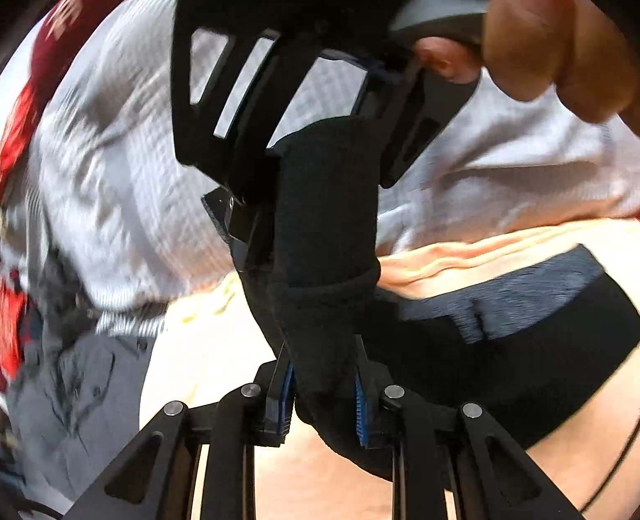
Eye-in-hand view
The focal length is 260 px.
Point to a grey waistband, then give the depth in cm. (Use 'n/a' if it's out of view.) <529, 300>, 19.8 cm
